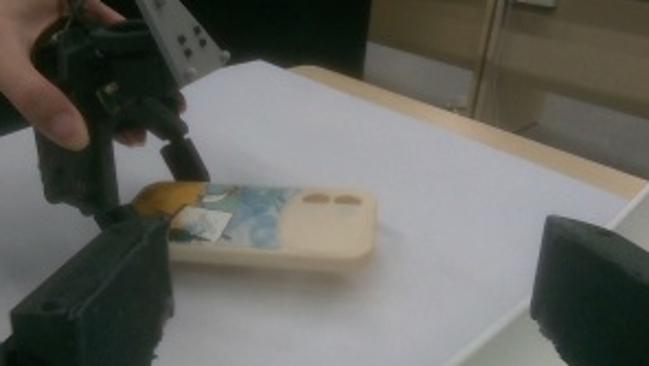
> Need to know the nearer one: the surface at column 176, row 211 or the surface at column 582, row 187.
The surface at column 176, row 211.
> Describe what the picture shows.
Seen between two dark gripper jaws, a cream phone case with a blue and yellow design lies on a white-covered table while a hand at the upper left holds a black mechanical device next to it.
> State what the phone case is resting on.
The phone case is resting on a white sheet that covers a light wooden table.
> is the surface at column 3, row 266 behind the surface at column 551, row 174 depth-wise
No.
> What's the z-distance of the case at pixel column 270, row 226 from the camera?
29.6 centimetres.
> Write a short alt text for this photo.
A hand holds a black device beside a decorated cream phone case on a white surface.
